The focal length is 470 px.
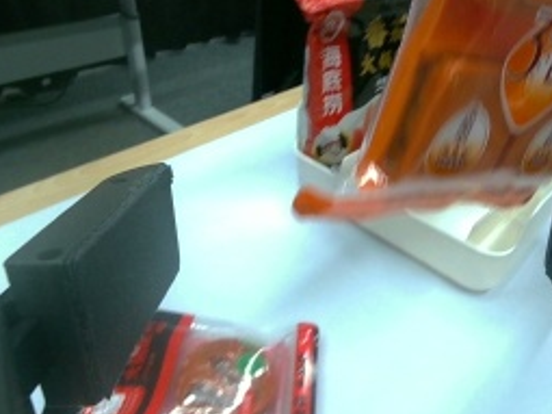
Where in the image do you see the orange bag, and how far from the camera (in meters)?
[511,68], 0.209 meters

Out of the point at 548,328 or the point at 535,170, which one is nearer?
the point at 535,170

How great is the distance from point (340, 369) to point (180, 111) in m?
1.87

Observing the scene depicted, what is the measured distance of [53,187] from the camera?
49.5 cm

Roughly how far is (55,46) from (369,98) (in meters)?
1.59

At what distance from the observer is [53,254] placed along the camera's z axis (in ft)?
0.24

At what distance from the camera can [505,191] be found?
0.873 ft

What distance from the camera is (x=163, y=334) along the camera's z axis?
1.070 feet

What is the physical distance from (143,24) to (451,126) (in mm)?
2440

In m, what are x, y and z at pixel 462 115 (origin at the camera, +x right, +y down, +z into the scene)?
(0.090, -0.044, 0.219)

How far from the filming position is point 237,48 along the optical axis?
8.903 ft

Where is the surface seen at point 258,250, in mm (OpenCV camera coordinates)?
(-14, 38, 412)

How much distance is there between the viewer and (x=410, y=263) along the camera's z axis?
1.312ft

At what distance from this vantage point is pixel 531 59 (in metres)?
0.21

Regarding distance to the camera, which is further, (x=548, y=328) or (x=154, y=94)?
(x=154, y=94)

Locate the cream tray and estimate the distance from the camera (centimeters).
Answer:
(438, 250), 36.8 centimeters

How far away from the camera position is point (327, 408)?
11.63 inches

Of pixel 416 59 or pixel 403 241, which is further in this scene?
pixel 403 241

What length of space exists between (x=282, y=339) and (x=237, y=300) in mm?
53
